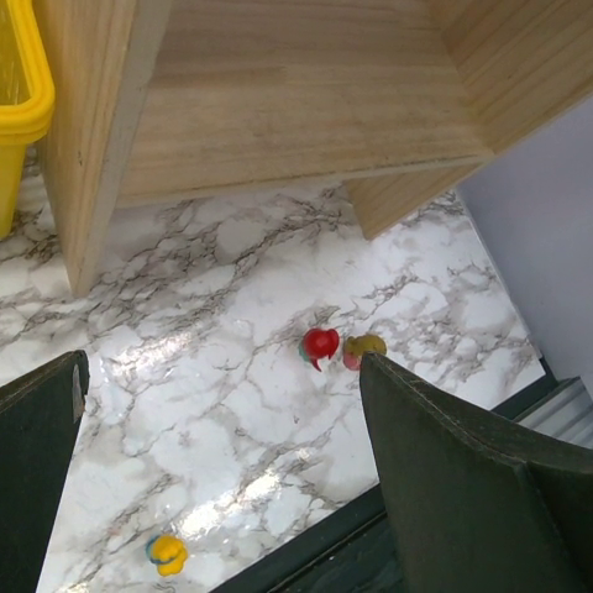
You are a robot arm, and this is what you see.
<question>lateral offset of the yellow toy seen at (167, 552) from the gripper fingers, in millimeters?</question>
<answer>58 mm to the left to line up with the yellow toy seen at (167, 552).</answer>
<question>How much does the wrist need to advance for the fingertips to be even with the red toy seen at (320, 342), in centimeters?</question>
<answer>22.5 cm ahead.</answer>
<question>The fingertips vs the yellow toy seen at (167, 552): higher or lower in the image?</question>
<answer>The fingertips are higher in the image.</answer>
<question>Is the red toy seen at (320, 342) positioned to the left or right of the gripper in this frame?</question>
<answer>I'm going with right.</answer>
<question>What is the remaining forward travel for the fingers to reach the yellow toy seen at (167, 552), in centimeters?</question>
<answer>1.9 cm forward.</answer>
